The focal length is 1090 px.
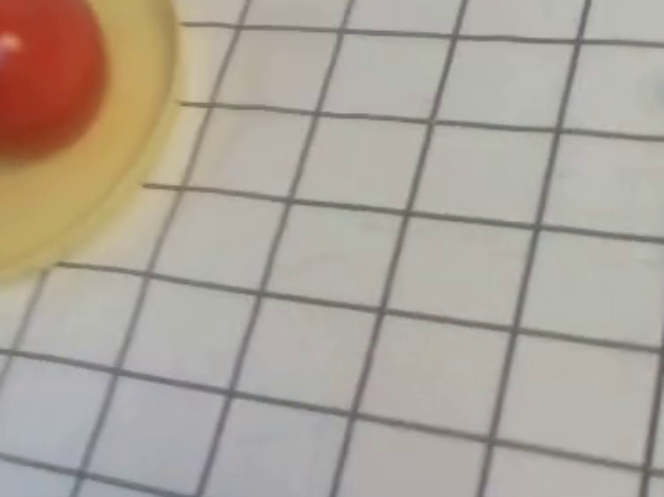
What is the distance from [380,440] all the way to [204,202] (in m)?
0.14

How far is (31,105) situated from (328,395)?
0.577 ft

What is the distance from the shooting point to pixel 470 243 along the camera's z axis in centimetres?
41.2

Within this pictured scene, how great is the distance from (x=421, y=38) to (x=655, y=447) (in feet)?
0.68

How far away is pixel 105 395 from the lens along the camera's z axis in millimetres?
432

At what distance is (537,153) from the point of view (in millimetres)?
422

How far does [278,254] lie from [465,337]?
89 mm

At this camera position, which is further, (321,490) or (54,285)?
(54,285)

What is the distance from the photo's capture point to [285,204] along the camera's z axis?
44.9 centimetres

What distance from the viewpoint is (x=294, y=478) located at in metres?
0.39

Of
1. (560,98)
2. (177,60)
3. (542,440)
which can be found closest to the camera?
(542,440)

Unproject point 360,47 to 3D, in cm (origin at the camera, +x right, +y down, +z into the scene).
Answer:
(1.3, -8.8, 47.9)

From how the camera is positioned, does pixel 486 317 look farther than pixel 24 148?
No

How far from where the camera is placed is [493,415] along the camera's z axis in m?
0.38

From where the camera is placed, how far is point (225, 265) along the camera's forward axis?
44.3 cm

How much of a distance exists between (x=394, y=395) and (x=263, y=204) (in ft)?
0.35

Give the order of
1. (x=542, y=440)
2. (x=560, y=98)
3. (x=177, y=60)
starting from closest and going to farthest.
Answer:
(x=542, y=440) < (x=560, y=98) < (x=177, y=60)

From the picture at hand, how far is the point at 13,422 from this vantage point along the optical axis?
1.446 ft

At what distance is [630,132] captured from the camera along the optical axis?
41.2 centimetres

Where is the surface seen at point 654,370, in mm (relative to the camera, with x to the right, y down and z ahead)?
(108, 41, 364)

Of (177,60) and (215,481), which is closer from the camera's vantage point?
(215,481)

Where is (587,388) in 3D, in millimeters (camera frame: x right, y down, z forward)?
(87, 47, 368)

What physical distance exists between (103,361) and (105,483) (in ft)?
0.17
